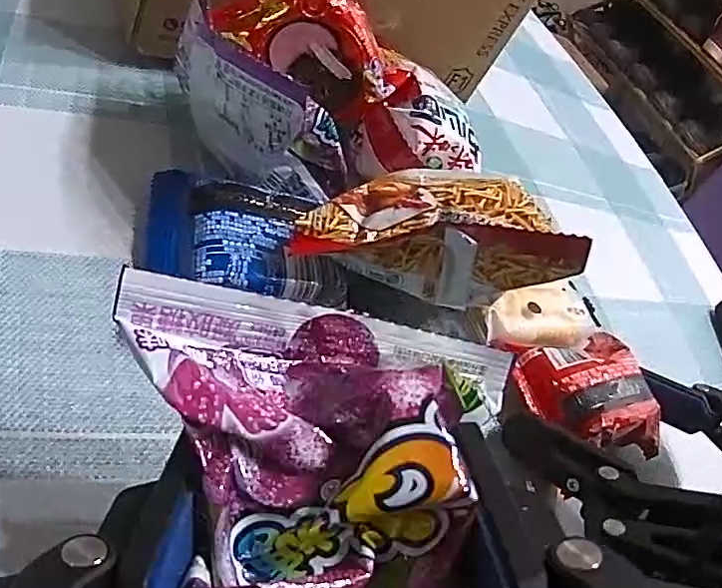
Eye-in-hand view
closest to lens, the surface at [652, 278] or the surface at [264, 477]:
the surface at [264, 477]
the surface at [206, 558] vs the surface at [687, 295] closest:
the surface at [206, 558]
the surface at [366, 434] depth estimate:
10.5cm
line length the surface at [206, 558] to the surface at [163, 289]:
4.9cm
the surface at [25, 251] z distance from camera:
20.7cm
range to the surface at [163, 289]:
10.9cm
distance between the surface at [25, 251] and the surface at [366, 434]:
16.9cm
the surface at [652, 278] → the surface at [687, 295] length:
4.4cm
